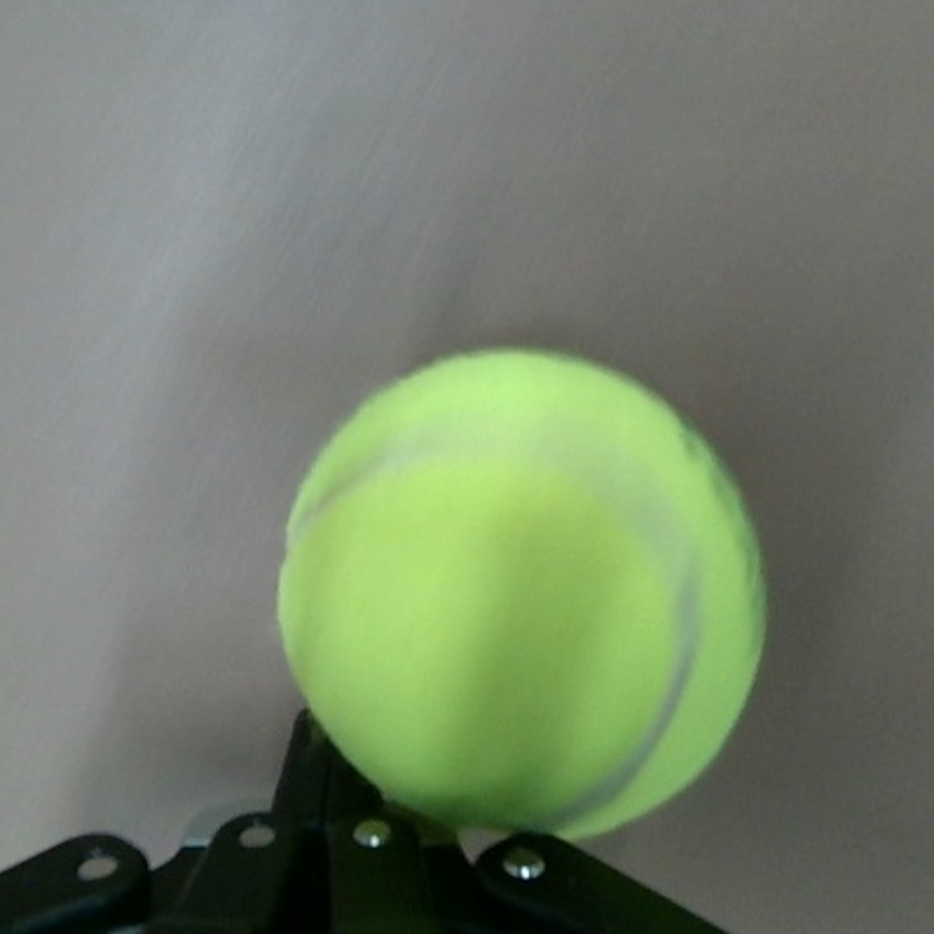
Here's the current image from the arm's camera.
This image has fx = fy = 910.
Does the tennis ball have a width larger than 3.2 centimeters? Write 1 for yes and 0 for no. 1
